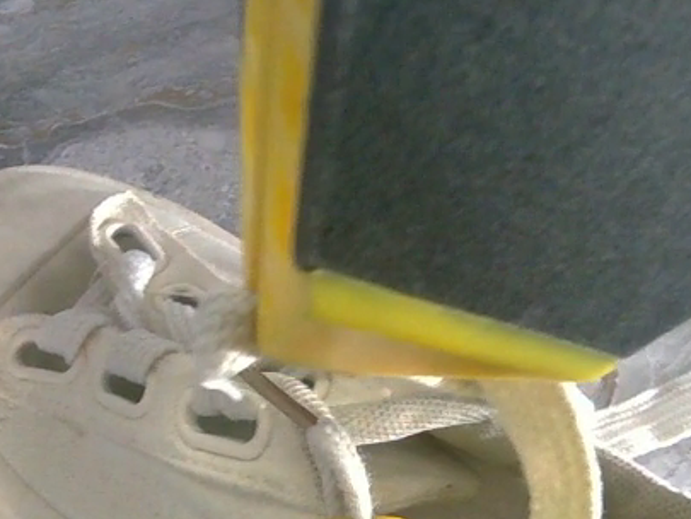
From the viewpoint of this photo, the spot at (140, 349) is 14.0 centimetres away.
From the viewpoint of this photo, the spot at (606, 350) is 6.4 centimetres away.
Measured from the camera, the spot at (157, 134) is 27.9 centimetres away.
The range from the camera to the spot at (84, 287) is 17.1 centimetres.
